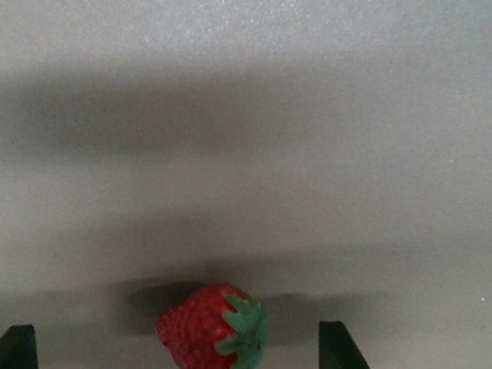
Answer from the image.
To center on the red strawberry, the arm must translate right.
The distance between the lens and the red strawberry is 14.7 cm.
